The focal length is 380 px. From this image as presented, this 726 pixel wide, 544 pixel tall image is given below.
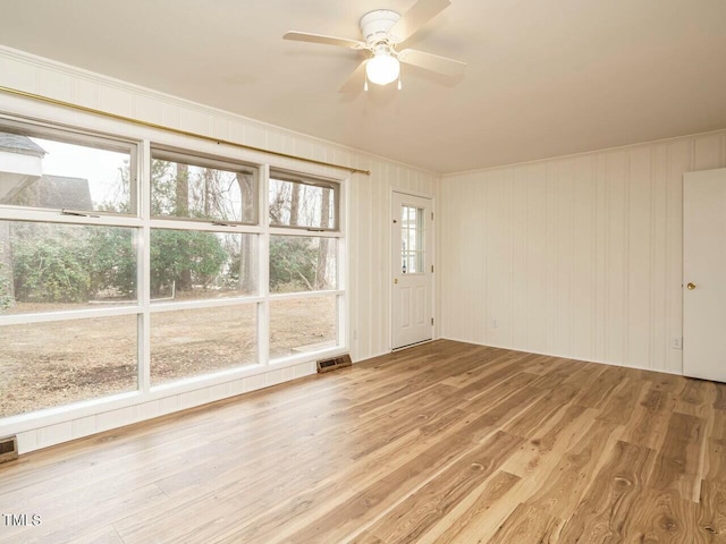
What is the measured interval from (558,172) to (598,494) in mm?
3830

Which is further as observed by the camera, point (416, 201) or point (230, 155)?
point (416, 201)

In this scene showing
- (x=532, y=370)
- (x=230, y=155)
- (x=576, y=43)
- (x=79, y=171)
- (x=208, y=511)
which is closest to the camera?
(x=208, y=511)

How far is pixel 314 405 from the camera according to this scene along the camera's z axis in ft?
10.5

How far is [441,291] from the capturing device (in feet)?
19.2

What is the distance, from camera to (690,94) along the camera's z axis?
2910 mm

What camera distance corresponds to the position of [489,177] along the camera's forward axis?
535 centimetres

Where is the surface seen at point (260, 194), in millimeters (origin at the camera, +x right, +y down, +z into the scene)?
(-979, -741, 3629)

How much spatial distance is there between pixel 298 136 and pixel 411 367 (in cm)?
277

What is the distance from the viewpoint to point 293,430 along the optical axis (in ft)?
8.94

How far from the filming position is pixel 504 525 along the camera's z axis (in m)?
1.77

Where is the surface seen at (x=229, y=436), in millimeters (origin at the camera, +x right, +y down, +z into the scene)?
(-918, 1137, 2621)

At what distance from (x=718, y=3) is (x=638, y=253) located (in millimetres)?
2911

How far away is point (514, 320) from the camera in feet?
16.8

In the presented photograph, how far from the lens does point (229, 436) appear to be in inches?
103

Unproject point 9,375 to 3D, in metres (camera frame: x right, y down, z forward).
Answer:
(-2.24, 0.66, 2.42)

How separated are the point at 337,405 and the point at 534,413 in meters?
1.59

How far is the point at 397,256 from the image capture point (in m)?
5.09

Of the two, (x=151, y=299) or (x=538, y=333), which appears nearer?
(x=151, y=299)

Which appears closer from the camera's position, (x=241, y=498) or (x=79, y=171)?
(x=241, y=498)

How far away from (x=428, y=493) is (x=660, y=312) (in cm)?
362

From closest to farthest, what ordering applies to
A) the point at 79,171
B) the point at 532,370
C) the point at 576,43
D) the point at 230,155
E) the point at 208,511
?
the point at 208,511, the point at 576,43, the point at 79,171, the point at 230,155, the point at 532,370

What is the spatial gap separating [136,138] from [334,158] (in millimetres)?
1987
